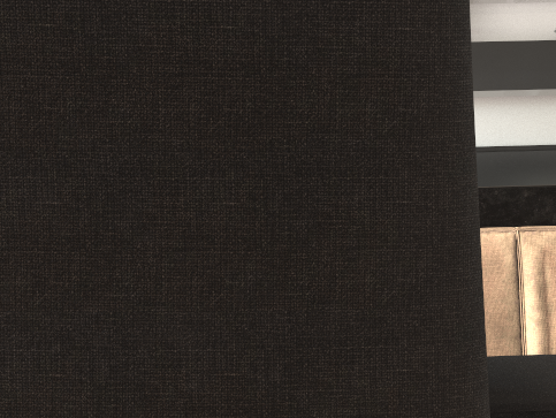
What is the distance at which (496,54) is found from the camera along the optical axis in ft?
21.2

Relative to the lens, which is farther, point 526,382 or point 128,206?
point 526,382

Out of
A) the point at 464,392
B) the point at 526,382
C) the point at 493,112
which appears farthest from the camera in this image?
the point at 493,112

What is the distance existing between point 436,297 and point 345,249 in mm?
59

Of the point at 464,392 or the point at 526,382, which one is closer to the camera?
the point at 464,392

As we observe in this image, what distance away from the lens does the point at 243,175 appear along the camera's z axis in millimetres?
560

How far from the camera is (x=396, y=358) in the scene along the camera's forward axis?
1.88ft

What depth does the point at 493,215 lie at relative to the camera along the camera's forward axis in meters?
0.97

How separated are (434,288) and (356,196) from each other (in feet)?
0.23

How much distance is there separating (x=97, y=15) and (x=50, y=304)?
160 mm

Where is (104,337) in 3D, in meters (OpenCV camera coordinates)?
(-0.10, 0.07, 0.57)

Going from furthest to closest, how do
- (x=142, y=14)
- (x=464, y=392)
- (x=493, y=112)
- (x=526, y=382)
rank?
(x=493, y=112) > (x=526, y=382) > (x=464, y=392) > (x=142, y=14)

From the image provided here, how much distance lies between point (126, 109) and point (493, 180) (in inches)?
249

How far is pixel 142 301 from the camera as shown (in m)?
0.57

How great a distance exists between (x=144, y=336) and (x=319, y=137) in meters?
0.15

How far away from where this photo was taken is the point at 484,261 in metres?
3.09

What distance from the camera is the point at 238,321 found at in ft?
1.87

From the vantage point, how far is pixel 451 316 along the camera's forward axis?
1.88 ft

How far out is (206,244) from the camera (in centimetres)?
57

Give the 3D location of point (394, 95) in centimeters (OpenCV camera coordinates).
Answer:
(6, -6, 55)

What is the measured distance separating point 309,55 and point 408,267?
0.13 m

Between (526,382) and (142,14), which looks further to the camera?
(526,382)

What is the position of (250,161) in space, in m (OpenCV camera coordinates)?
(-0.01, -0.03, 0.56)
